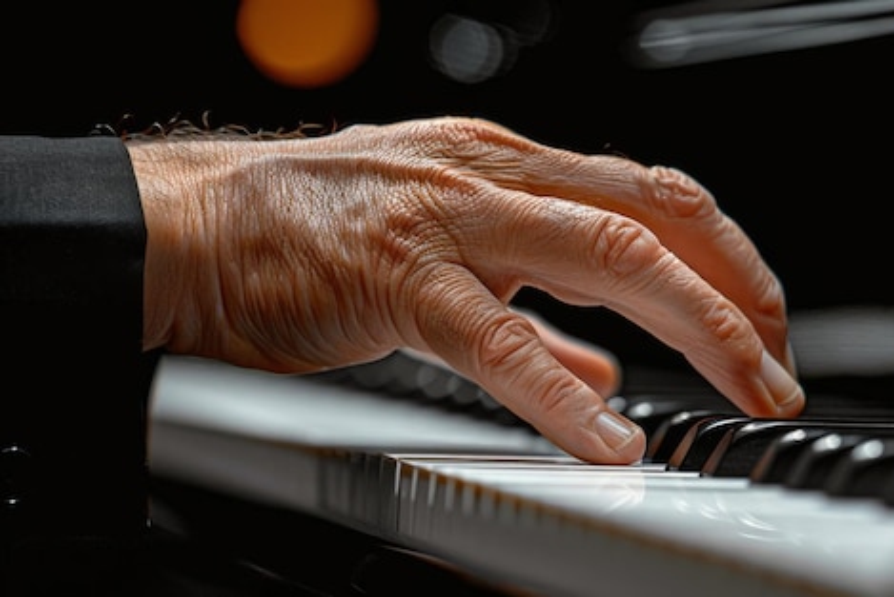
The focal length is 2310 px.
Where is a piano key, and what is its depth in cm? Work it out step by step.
Location: (744, 447)
Edge pixels: (702, 473), (797, 422)
Size in pixels = sqrt((797 - 702)^2 + (473 - 422)^2) = 108 px
True size: about 2.8 cm
Distance from the camera = focal length * true size / size in pixels = 2310 * 2.8 / 108 = 59.9 cm
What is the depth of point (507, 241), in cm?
67.7
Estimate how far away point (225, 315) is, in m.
0.724
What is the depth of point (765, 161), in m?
0.802
